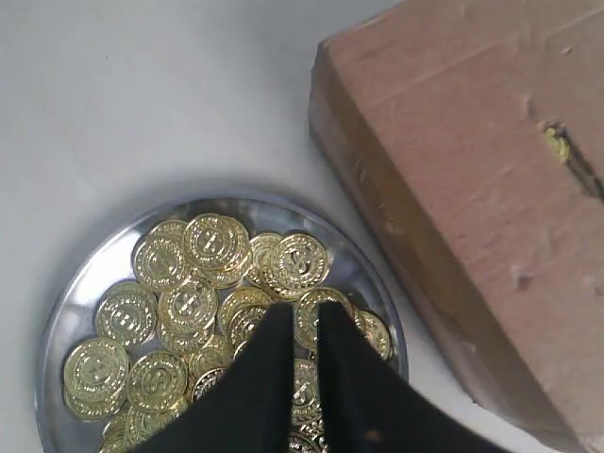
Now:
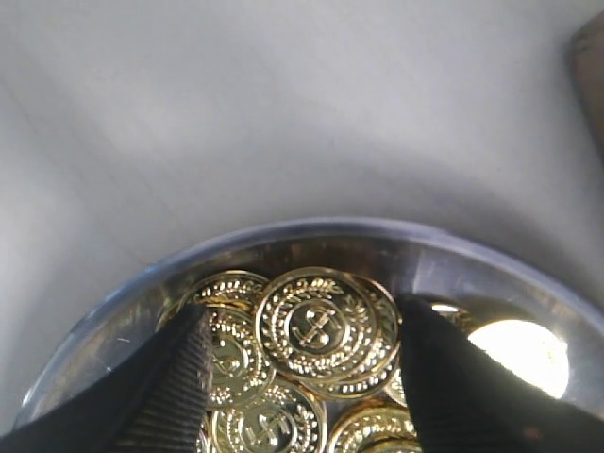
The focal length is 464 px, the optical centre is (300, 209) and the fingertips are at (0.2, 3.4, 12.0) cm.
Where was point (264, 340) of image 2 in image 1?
[186, 248]
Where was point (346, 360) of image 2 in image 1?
[224, 258]
